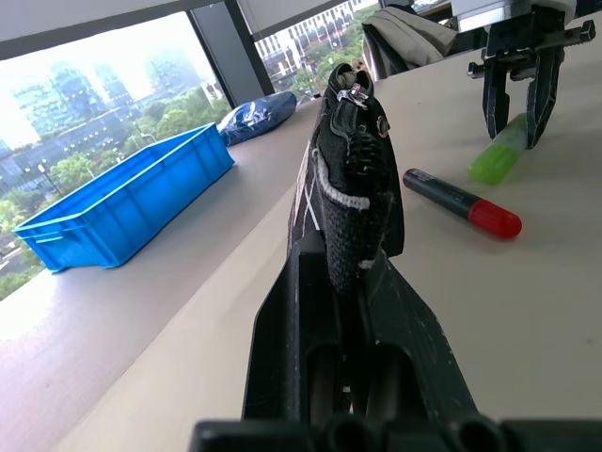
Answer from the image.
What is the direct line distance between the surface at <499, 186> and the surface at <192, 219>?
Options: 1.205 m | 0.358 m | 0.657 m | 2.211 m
0.358 m
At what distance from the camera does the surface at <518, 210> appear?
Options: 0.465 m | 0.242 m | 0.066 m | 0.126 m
0.242 m
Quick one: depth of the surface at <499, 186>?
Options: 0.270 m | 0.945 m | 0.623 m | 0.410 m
0.270 m
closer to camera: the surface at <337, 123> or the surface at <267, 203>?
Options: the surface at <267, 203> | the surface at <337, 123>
the surface at <337, 123>
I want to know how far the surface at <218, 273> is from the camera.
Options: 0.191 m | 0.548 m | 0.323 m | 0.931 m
0.323 m
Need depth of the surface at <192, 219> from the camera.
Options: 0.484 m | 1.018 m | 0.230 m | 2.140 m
0.484 m
